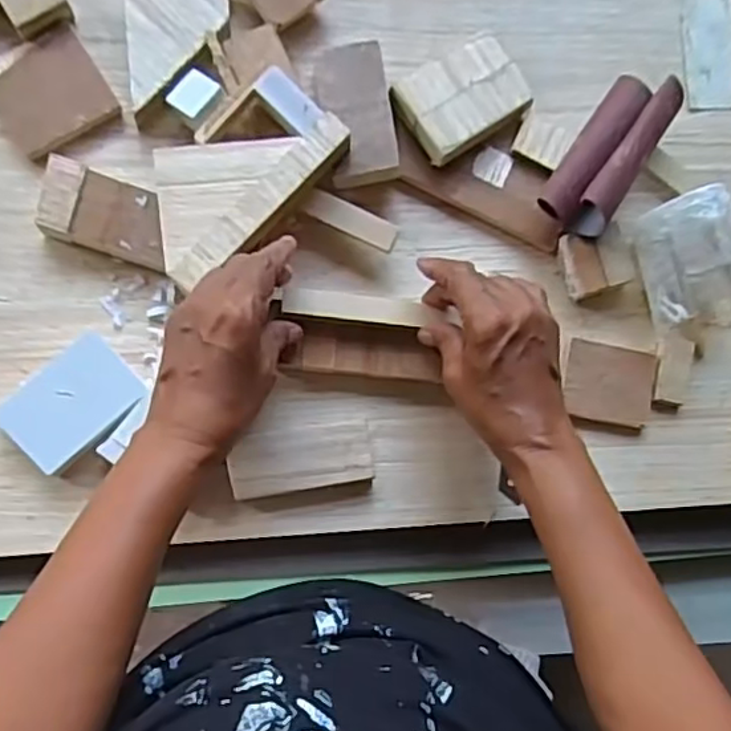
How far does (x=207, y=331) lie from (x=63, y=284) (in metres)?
0.138

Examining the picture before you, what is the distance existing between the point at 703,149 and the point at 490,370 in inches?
9.98

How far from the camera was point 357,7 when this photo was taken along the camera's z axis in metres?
0.538

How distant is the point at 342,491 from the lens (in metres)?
0.482

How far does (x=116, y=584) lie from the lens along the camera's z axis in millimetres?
333

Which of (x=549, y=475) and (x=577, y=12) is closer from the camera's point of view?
(x=549, y=475)

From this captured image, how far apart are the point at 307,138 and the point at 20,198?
179 mm

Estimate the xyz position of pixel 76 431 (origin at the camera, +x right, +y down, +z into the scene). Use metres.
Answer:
(-0.172, 0.044, 0.452)

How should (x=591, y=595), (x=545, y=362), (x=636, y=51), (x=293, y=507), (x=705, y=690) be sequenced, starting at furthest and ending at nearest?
(x=636, y=51) → (x=293, y=507) → (x=545, y=362) → (x=591, y=595) → (x=705, y=690)

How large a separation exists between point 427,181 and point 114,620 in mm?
334

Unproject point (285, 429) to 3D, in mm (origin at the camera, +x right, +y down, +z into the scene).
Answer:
(-49, 44, 471)

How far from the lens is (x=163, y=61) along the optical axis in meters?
0.499

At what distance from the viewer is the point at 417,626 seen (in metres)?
0.376

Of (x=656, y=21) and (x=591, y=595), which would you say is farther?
(x=656, y=21)

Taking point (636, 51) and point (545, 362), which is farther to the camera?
point (636, 51)

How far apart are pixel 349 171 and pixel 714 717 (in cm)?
37.5

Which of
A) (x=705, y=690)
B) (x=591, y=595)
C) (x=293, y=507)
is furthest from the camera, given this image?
(x=293, y=507)

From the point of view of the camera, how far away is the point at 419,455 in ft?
1.625

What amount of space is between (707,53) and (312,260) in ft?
1.005

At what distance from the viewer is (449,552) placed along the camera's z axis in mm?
510

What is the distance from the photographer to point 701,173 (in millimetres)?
534

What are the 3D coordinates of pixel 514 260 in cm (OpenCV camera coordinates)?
(9.9, -6.3, 51.4)

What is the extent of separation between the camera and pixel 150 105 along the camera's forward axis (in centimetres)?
50.0
